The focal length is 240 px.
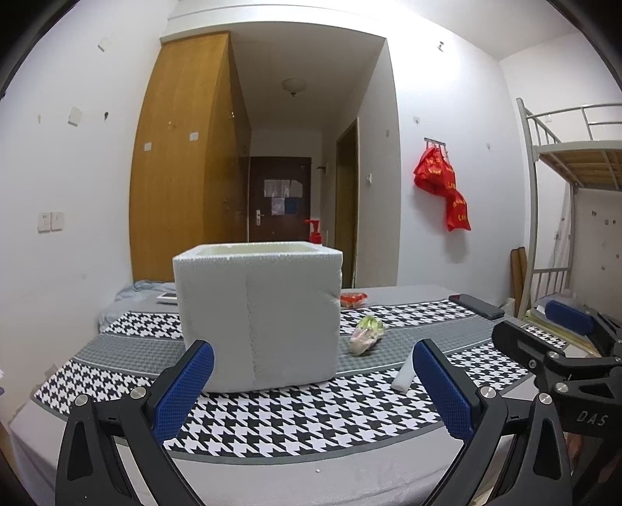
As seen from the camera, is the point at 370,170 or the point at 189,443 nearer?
the point at 189,443

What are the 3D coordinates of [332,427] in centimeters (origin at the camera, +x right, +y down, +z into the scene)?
(1.9, 15.6, 20.1)

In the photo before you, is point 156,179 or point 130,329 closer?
point 130,329

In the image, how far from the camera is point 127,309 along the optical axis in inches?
39.43

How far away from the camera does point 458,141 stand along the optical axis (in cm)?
140.8

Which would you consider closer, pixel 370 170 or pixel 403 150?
pixel 403 150

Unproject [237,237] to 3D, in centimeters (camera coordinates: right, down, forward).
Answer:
(-90.4, -40.0, 275.2)

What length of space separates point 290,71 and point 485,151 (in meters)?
2.033

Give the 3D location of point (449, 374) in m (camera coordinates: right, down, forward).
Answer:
(0.052, 0.040, 0.075)

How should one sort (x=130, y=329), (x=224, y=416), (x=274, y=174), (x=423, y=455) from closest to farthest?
(x=423, y=455), (x=224, y=416), (x=130, y=329), (x=274, y=174)

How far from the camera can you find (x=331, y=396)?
9.83 inches

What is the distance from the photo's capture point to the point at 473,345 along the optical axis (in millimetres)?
339

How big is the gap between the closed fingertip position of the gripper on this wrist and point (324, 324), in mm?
128

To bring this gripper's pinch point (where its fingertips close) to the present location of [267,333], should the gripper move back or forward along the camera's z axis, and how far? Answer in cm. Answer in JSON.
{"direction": "forward", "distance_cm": 10.7}

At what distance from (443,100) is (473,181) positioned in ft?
2.300

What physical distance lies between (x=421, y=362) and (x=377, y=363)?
24.3 centimetres

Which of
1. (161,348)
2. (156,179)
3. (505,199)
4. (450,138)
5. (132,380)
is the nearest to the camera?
(132,380)

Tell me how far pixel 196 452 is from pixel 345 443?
13.9 cm

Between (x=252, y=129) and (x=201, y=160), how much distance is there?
9.186ft

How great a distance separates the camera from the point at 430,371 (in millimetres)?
88

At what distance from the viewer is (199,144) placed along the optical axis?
124.9cm

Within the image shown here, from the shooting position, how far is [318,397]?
0.821 feet

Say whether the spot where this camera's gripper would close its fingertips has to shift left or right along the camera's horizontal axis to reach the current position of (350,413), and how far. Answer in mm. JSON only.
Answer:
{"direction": "right", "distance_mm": 40}

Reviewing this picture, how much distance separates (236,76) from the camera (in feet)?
5.590

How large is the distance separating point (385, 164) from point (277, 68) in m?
1.567

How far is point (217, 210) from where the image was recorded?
175.2 centimetres

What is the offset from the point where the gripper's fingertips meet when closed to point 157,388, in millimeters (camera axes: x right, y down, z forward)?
(-55, 7, -66)
